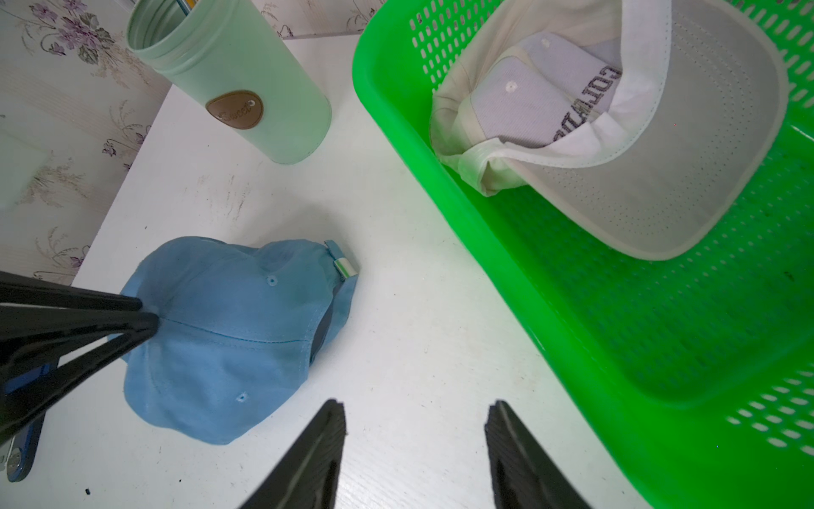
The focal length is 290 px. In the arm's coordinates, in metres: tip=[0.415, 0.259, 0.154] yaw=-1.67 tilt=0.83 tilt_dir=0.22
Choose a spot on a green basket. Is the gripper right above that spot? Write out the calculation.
Green basket: pixel (676, 345)
Spot straight below the gripper: (470, 380)
Error right in the picture ≈ 0.138 m
Error up in the picture ≈ 0.025 m
Picture right, in the arm's axes = (cos(yaw), sin(yaw)) = (cos(-1.67), sin(-1.67)) = (-0.099, -0.995)
Picture up, in the arm's axes = (-sin(yaw), cos(yaw)) = (0.995, -0.099)
Move = error right * picture right + error up * picture up = 0.138 * (-0.099, -0.995) + 0.025 * (0.995, -0.099) = (0.011, -0.140) m
Goal = tip + move = (0.415, 0.259) + (0.011, -0.140) = (0.426, 0.119) m
Distance to move = sqrt(0.011^2 + (-0.140)^2) = 0.140 m
Lined up (within 0.02 m)? 0.140 >= 0.02, so no
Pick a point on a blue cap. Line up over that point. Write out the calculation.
Blue cap: pixel (250, 308)
Spot straight below the gripper: (470, 380)
Error right in the picture ≈ -0.137 m
Error up in the picture ≈ 0.045 m
Picture right, in the arm's axes = (cos(yaw), sin(yaw)) = (cos(-1.67), sin(-1.67)) = (-0.099, -0.995)
Picture up, in the arm's axes = (-sin(yaw), cos(yaw)) = (0.995, -0.099)
Move = error right * picture right + error up * picture up = -0.137 * (-0.099, -0.995) + 0.045 * (0.995, -0.099) = (0.058, 0.132) m
Goal = tip + move = (0.415, 0.259) + (0.058, 0.132) = (0.473, 0.391) m
Distance to move = sqrt(0.058^2 + 0.132^2) = 0.144 m
Lined up before moving (within 0.02 m)? 0.144 >= 0.02, so no
